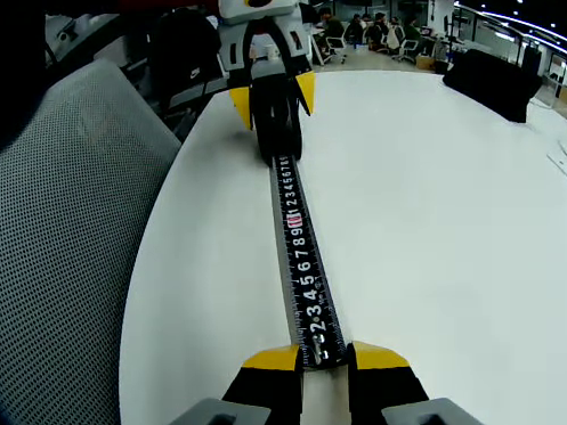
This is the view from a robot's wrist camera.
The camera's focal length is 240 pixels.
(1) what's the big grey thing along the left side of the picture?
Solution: it looks like the grey mesh back of a chair.
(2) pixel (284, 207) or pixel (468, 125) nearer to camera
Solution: pixel (284, 207)
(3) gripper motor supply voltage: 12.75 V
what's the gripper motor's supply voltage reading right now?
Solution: the gripper motor supply is reading 12.75 V.
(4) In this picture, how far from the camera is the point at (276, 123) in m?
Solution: 0.22
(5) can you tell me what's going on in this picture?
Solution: two grippers with yellow-marked fingers are at either end of a black strip with white numbers on a white table, with people sitting in an office in the background.
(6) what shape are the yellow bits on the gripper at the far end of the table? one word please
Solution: triangular
